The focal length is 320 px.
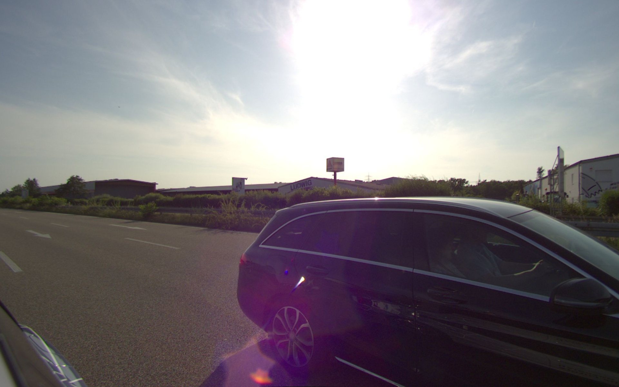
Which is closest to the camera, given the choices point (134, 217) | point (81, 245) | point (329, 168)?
point (81, 245)

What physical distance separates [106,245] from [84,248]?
59 centimetres

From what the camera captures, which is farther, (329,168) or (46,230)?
(329,168)

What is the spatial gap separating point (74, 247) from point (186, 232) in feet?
15.0

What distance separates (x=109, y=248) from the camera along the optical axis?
31.9ft

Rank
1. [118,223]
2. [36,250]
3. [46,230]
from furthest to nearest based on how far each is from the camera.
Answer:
1. [118,223]
2. [46,230]
3. [36,250]

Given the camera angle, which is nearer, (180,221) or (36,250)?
(36,250)

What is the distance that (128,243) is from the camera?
10.5 meters

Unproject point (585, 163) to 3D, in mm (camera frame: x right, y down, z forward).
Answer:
(31023, -3172, 35565)

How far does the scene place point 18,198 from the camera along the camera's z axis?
6179 cm

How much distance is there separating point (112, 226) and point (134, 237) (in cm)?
656

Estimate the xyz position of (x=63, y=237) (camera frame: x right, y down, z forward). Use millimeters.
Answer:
(-9629, 1736, 12808)

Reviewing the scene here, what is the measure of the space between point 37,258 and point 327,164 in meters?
43.6

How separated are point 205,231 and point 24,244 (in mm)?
6027

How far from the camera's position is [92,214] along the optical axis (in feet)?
93.2

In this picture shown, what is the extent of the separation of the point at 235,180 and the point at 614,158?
59.4 metres

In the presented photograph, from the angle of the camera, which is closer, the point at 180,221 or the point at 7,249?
the point at 7,249

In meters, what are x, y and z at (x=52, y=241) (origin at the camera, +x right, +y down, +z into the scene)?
(-8.98, 1.70, 11.45)

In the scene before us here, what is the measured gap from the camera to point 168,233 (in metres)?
13.7

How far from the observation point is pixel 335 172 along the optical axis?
4956 centimetres

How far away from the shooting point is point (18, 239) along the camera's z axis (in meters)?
12.3

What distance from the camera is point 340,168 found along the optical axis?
162 ft

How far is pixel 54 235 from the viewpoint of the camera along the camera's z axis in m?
13.5
